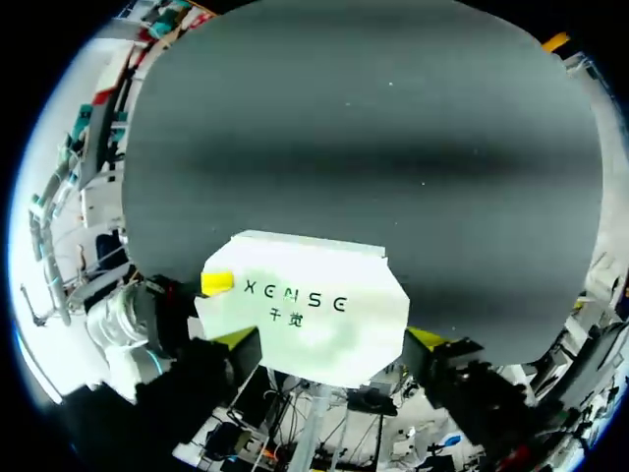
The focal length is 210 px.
Query: What's the camera's distance to the lid seen at column 305, row 310?
Result: approximately 21.3 centimetres
Query: What's the distance from my viewpoint to pixel column 365, row 362?
Result: approximately 19.0 centimetres
Query: Distance of pixel column 327, row 136 from camera < 10 centimetres?
Result: no
Query: What distance separates pixel column 424, row 242 from the camera?
Result: approximately 23.6 centimetres
Query: Work out how far pixel column 486, row 215 is from the lid seen at column 305, row 310.
Result: approximately 25.2 centimetres
Query: Estimate how far from the lens pixel column 380, row 98 is.
Result: approximately 19.4 centimetres
Query: depth from camera for pixel column 486, row 215
Result: approximately 20.4 centimetres
